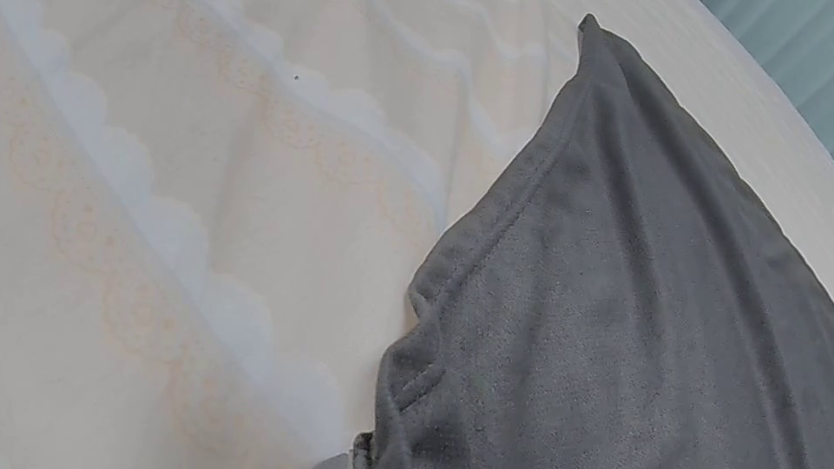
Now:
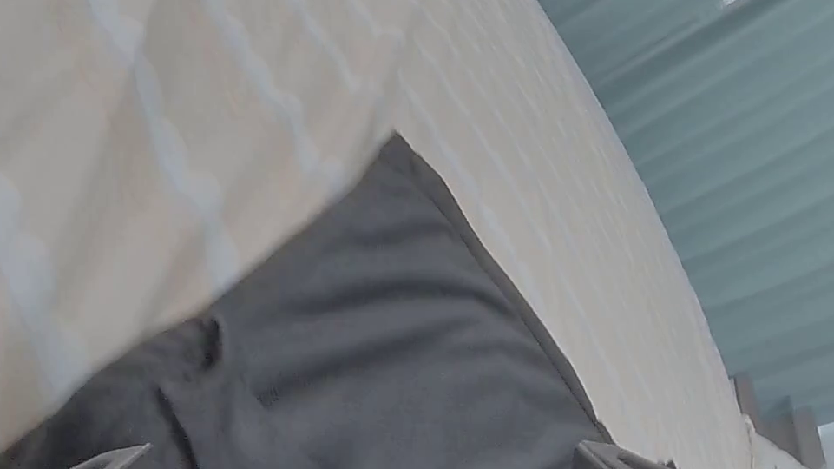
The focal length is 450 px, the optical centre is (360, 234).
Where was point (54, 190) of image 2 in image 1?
[343, 71]
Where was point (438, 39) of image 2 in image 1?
out of view
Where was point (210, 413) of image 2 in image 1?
[525, 225]
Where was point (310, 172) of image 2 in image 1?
[515, 58]
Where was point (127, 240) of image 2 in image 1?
[411, 103]
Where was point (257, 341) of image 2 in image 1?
[536, 174]
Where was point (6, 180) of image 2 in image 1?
[303, 66]
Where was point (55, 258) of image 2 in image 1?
[365, 116]
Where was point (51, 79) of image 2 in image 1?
[302, 1]
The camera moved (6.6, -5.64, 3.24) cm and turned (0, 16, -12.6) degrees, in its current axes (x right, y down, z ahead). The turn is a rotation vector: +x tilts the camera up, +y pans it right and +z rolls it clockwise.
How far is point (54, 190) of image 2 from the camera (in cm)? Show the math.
In image 1: (343, 71)
Lens distortion: too large to triangulate
Depth by eye: about 13.9 cm
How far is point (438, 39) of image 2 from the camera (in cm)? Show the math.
In image 1: out of view, so can't triangulate
Depth by eye: about 44.4 cm
